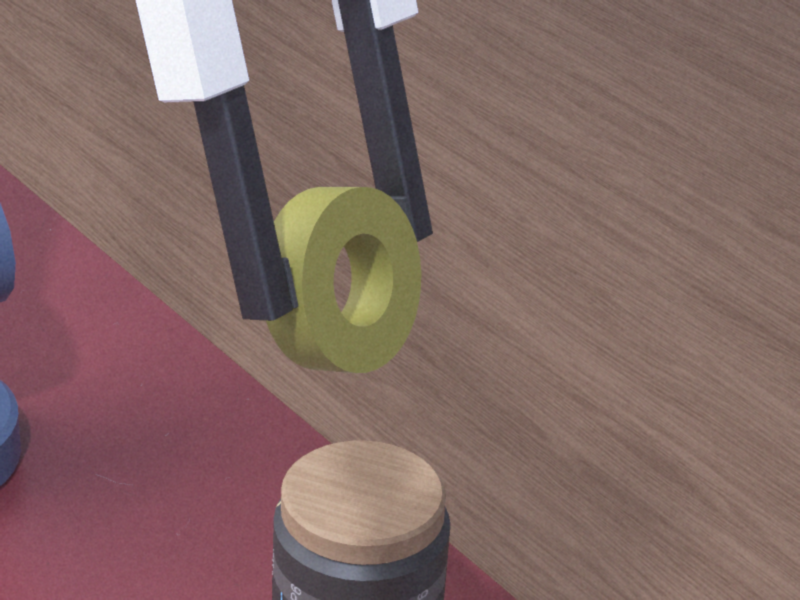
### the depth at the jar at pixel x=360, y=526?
It's 2.9 ft away.

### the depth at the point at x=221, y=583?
It's 3.5 ft away.

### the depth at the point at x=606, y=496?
It's 7.0 ft away.

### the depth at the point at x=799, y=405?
It's 7.6 ft away.

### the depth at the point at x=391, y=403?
It's 7.4 ft away.

